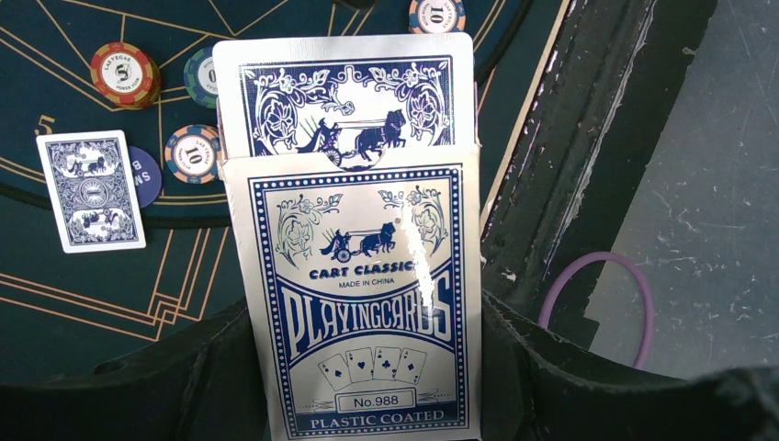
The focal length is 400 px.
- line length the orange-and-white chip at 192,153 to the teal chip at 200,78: 5.3 cm.
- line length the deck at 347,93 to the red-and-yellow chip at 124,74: 25.2 cm.
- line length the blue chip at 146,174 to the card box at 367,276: 26.4 cm.
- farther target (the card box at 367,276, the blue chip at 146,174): The blue chip.
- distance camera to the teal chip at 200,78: 27.6 cm.
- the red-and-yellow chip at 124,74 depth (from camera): 26.6 cm.
